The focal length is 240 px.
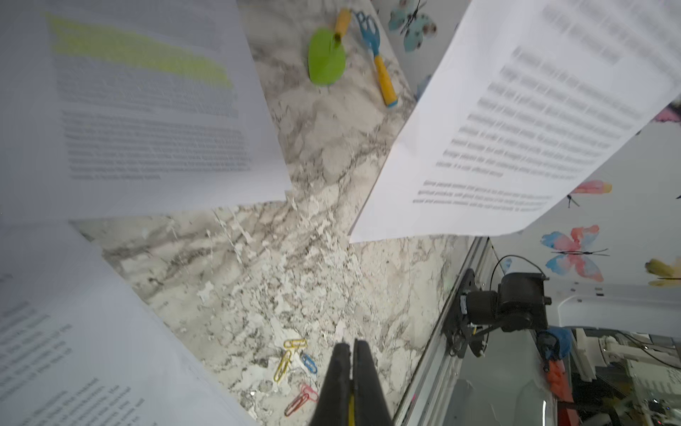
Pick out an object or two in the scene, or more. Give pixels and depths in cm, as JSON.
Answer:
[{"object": "yellow-highlighted document", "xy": [128, 111], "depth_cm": 21.8}]

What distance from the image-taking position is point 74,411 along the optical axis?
15.6 cm

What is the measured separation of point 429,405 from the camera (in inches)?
14.70

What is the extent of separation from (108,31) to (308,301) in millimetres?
320

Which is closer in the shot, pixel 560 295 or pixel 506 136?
pixel 506 136

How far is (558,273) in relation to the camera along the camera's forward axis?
0.666 m

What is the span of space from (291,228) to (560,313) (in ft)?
1.472

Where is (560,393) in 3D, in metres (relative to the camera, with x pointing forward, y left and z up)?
(0.736, -0.673, -0.510)

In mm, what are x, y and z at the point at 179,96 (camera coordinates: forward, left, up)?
(250, 172, 118)

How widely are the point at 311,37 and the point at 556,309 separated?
1.953 ft

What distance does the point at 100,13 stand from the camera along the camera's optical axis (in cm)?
22.3

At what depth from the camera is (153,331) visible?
191 mm

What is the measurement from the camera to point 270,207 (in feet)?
0.935

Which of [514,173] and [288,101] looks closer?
[514,173]

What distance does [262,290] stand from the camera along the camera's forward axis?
25.6 centimetres

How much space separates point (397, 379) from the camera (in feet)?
1.143

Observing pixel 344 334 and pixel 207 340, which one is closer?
pixel 207 340

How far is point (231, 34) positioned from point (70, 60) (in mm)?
170
